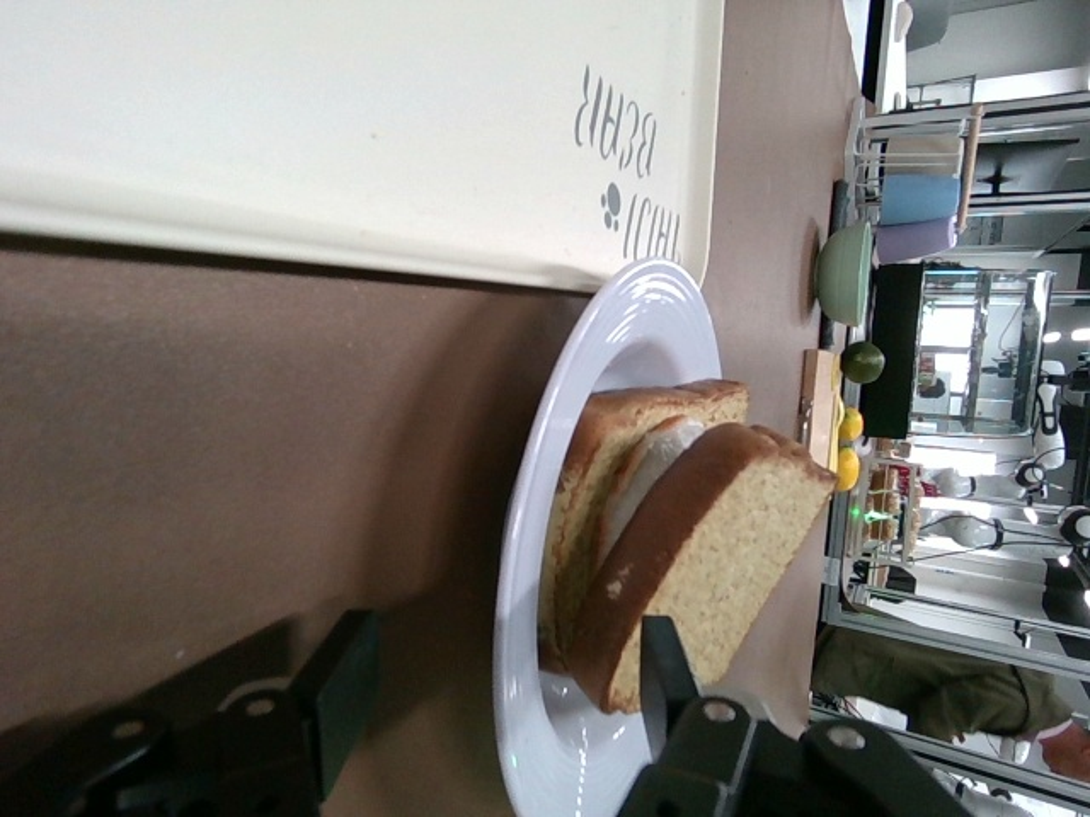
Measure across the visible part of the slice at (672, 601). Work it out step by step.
Physical size ≈ 10.2 cm
Endpoints: (608, 711), (773, 433)
Size in pixels = √((773 − 608)² + (711 − 433)²) = 323 px
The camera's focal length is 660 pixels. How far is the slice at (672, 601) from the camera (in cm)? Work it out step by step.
Depth = focal length × physical size ÷ size in pixels = 660 × 10.2 ÷ 323 = 20.8 cm
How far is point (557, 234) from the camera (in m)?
0.236
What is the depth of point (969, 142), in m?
0.985
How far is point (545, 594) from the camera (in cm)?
20.6
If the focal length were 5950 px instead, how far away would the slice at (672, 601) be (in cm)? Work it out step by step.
Depth = focal length × physical size ÷ size in pixels = 5950 × 10.2 ÷ 323 = 187.9 cm
